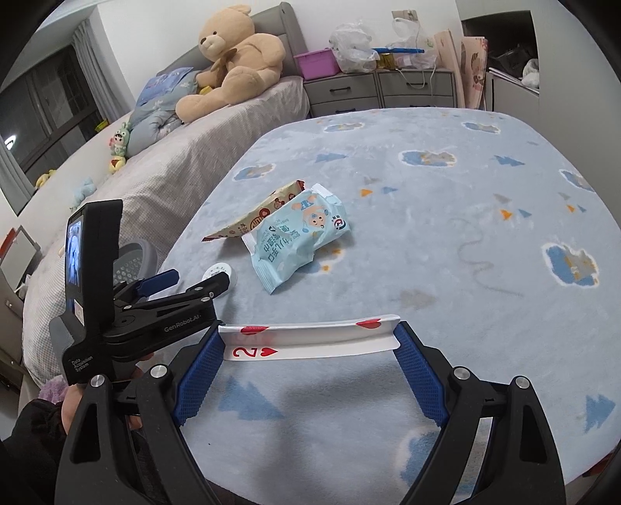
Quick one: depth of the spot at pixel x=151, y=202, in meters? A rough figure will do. 0.50 m
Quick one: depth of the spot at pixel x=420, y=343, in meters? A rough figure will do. 0.09 m
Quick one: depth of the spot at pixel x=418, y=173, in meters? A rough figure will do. 0.27 m
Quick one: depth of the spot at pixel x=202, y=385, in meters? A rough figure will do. 0.08 m
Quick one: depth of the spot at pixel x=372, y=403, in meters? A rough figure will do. 0.13 m
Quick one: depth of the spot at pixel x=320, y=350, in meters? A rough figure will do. 0.10 m
